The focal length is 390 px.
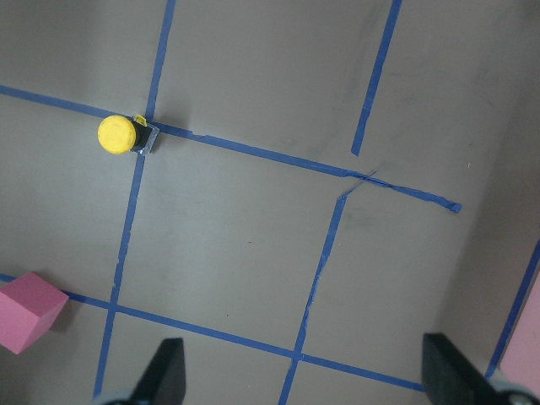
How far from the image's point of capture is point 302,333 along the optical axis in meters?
0.49

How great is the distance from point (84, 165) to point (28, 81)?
0.12 m

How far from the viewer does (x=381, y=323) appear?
0.48 meters

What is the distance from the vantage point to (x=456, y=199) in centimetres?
45.2

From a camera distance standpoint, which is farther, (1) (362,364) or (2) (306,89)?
(1) (362,364)

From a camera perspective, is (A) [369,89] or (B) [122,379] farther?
(B) [122,379]

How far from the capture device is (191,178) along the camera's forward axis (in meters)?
0.47

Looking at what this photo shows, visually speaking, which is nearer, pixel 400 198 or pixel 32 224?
pixel 400 198

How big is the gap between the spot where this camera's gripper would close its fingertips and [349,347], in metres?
0.36

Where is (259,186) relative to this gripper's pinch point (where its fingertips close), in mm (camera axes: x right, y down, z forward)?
(-26, -78, 304)

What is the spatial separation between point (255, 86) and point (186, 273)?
24.2 cm

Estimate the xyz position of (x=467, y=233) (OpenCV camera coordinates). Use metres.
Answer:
(0.229, 0.035, 0.458)

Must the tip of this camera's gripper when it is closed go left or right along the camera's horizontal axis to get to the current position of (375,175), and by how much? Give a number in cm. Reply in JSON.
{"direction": "right", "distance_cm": 10.9}

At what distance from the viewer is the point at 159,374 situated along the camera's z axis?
119 mm

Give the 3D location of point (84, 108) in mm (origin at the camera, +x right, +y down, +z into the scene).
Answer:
(-220, -113, 463)

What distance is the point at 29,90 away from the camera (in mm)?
464

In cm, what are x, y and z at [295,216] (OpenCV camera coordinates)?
(2.9, 1.5, 46.8)

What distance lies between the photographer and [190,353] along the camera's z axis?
506mm

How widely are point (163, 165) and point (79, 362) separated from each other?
0.953 ft

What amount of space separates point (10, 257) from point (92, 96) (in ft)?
0.77

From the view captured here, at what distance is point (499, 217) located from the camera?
453mm

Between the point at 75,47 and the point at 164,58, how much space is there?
0.11 m

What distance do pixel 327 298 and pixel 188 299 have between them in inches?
6.86

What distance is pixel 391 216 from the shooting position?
0.46m

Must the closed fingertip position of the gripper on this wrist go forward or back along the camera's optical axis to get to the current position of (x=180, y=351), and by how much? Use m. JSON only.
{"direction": "back", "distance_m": 0.020}
